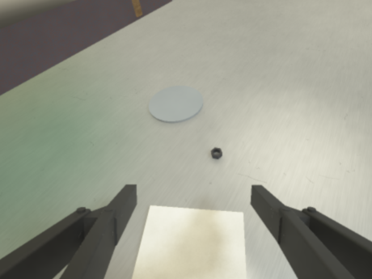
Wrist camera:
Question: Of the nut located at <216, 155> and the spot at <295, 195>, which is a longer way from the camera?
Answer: the nut located at <216, 155>

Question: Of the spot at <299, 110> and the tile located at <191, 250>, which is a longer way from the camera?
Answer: the spot at <299, 110>

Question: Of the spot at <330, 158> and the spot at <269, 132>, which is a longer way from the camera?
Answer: the spot at <269, 132>

